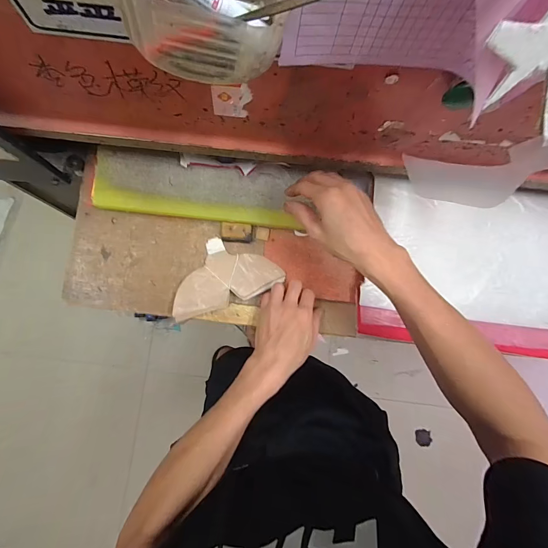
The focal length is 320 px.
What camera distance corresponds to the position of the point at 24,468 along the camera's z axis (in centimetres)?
131.3

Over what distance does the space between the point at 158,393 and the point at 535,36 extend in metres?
1.526

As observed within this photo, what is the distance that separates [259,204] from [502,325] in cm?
43.6

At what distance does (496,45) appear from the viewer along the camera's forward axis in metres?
0.153

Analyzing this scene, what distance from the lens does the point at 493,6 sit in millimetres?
177

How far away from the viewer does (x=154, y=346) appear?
1.380 meters

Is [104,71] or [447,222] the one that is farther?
[447,222]

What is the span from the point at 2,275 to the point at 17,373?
44.9cm

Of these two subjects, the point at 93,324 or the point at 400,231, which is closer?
the point at 400,231

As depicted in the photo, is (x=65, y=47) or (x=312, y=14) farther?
(x=65, y=47)

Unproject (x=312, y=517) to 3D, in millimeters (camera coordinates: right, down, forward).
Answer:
(31, 213, 296)

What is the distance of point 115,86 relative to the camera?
1.078 feet

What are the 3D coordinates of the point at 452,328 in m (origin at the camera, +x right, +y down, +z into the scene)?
(0.186, 0.056, 0.360)

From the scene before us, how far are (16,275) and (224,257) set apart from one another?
4.569 ft

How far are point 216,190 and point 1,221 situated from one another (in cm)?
138.7

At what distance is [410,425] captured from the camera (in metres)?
1.523

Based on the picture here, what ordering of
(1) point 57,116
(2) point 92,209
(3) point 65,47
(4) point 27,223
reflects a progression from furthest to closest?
(4) point 27,223 > (2) point 92,209 > (1) point 57,116 > (3) point 65,47

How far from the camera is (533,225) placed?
540 millimetres

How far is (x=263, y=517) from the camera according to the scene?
12.55 inches

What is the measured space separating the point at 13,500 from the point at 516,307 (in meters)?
1.862

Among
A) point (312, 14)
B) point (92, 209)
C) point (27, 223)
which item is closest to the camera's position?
point (312, 14)

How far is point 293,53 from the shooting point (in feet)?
0.868

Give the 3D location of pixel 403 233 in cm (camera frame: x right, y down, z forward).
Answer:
(20.4, -6.8, 53.2)
